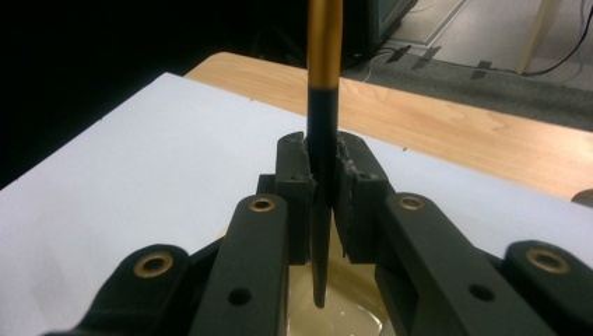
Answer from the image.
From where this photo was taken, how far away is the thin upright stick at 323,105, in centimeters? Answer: 9.0 centimeters
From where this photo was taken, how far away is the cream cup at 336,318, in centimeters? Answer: 20.0 centimeters
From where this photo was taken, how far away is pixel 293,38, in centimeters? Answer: 137.2 centimeters
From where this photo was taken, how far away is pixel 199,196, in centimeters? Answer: 29.9 centimeters
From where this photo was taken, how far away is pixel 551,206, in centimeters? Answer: 21.6 centimeters
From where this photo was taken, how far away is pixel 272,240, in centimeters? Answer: 6.2 centimeters
